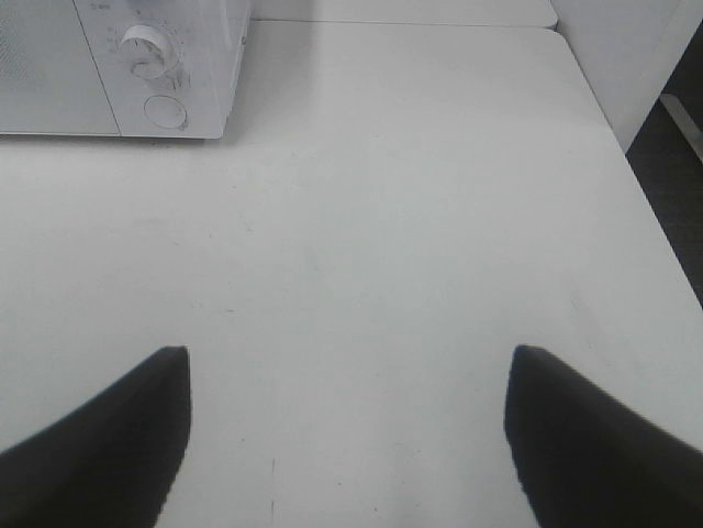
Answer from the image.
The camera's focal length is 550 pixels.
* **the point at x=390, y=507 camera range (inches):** 13
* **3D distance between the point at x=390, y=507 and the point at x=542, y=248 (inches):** 10
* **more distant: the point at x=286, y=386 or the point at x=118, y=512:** point at x=286, y=386
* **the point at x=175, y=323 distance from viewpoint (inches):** 16
